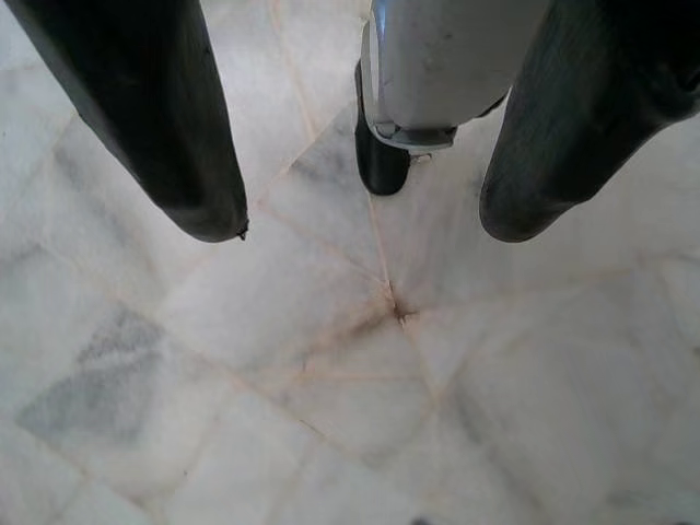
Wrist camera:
Prompt: Depth reading at the spot at (313, 464)? Tell me briefly.
Response: Depth: 649 mm.

Prompt: i need the depth for the spot at (457, 267)
Answer in a sentence.
Response: The depth is 637 mm.

Prompt: What's the distance from my viewpoint to the spot at (20, 85)? Tell me briefly.
Response: 612 mm or so.

Prompt: Determine whether the spot at (255, 185) is located at a distance greater than 890 mm from the camera. Yes or no?
Response: No

Prompt: Estimate the camera's range to the spot at (208, 428). Tell me briefly.
Response: Roughly 647 mm.

Prompt: Estimate the real-world distance between the spot at (1, 119) and the spot at (20, 85). Tell me briefly.
Response: Approximately 55 mm.

Prompt: Please tell me the depth of the spot at (1, 119) as seen from the camera. Tell me briefly.
Response: 615 mm or so.

